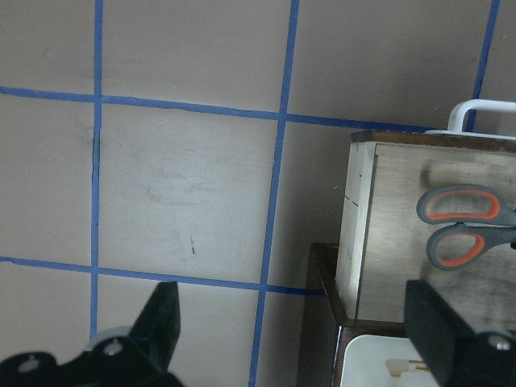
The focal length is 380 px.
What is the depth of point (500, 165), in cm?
37.0
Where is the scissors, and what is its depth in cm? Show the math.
Position in the image: (498, 214)
Opposite edges: (459, 185), (477, 258)
Size in pixels = sqrt((477 - 459)^2 + (258 - 185)^2) = 75 px
True size ≈ 7.5 cm
Distance from the camera = focal length * true size / size in pixels = 380 * 7.5 / 75 = 38.0 cm
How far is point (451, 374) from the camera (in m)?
0.089
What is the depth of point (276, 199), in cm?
50.5
